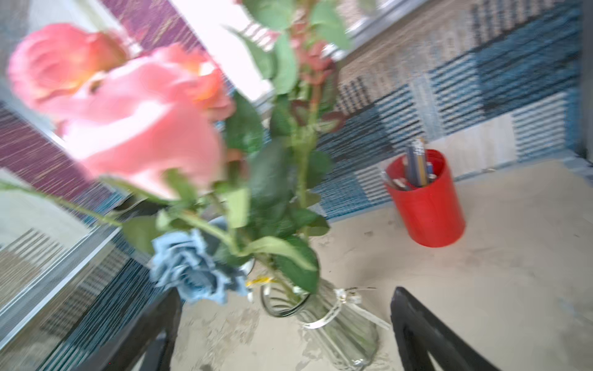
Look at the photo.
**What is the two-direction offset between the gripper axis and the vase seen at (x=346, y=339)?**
82 mm right; 257 mm down.

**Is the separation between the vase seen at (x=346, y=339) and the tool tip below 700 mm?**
Yes.

